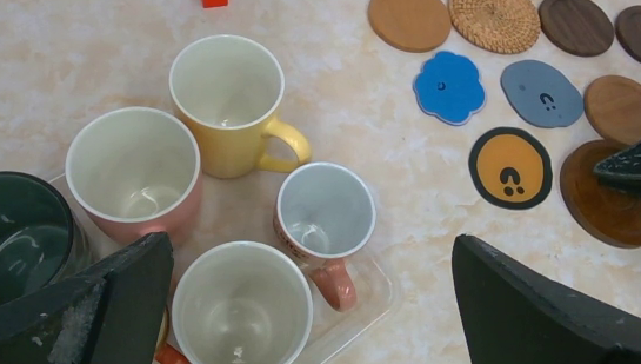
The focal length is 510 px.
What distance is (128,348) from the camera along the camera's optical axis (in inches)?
4.48

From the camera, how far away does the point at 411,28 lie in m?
0.537

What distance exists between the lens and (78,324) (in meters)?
0.089

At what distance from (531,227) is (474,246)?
369 mm

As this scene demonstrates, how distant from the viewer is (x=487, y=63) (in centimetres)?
54.0

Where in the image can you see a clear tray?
(367, 312)

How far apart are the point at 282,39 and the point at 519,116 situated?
251 millimetres

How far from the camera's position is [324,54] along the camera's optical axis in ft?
1.668

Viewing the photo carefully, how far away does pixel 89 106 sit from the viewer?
442 millimetres

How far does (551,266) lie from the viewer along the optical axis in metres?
0.452

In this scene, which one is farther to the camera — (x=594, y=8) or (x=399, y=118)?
(x=594, y=8)

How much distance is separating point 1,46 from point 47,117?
0.089 metres

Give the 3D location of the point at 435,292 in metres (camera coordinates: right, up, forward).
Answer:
(0.095, -0.092, 0.424)

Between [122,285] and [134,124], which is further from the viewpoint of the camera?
[134,124]

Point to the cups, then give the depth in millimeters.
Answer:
(133, 169), 388 millimeters

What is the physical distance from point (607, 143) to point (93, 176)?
47.6 cm

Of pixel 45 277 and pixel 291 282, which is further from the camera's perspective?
pixel 45 277

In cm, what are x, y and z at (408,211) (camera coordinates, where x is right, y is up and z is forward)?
(7.7, -2.6, 45.2)

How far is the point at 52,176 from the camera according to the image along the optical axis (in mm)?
410
